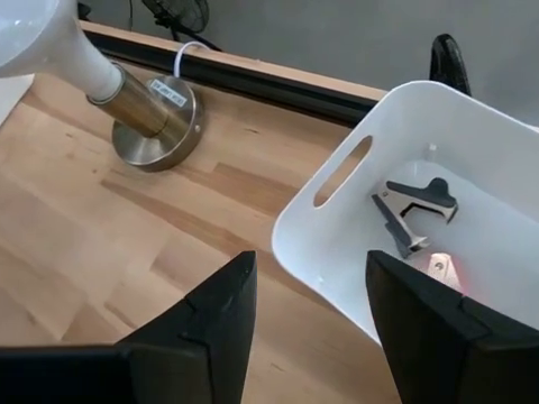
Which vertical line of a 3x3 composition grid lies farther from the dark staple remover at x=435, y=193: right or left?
left
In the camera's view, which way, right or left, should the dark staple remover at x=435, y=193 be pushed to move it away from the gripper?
right
